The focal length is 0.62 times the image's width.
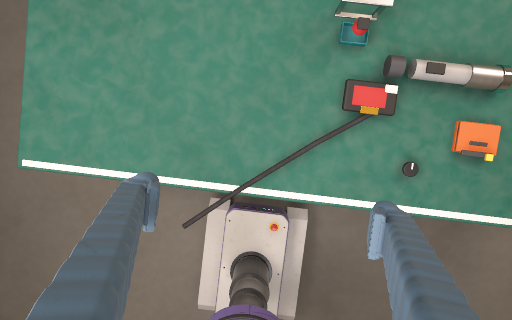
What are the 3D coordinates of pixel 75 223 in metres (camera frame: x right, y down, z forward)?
(-0.988, 0.347, 1.755)

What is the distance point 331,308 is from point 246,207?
0.775m

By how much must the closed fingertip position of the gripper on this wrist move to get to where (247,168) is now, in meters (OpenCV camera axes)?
(-0.032, -0.022, 0.653)

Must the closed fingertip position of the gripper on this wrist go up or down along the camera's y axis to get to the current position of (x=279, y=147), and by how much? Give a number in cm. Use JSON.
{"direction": "up", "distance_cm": 8.4}

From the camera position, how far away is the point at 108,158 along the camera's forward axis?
3.145 ft

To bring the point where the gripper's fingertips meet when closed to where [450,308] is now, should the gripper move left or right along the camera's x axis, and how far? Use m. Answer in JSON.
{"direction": "right", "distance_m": 0.063}

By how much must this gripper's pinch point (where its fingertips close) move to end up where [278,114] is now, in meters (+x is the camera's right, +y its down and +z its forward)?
(0.059, -0.181, 0.640)

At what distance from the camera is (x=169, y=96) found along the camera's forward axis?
3.093 feet

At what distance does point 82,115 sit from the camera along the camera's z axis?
952 mm

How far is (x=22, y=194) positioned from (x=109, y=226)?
78.71 inches

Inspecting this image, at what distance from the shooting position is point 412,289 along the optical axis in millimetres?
131

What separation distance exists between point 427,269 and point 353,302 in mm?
1816

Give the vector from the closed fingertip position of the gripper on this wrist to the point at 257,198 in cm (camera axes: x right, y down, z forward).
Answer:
(0.1, 16.0, 142.6)

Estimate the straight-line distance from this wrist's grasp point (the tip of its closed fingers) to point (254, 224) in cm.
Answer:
122.0

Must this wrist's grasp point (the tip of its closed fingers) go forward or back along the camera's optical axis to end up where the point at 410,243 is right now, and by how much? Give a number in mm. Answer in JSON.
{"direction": "back", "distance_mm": 109}

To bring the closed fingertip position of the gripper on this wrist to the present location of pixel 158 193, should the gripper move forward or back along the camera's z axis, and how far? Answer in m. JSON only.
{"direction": "back", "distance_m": 0.032}

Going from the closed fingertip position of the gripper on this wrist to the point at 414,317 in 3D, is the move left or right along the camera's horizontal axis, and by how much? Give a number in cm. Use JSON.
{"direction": "right", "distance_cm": 4.9}

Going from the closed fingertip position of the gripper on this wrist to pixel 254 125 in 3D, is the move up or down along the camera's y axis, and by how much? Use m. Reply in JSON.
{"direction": "up", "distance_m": 0.149}

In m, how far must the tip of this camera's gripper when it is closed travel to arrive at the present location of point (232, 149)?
0.659

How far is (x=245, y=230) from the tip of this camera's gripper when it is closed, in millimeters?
1230
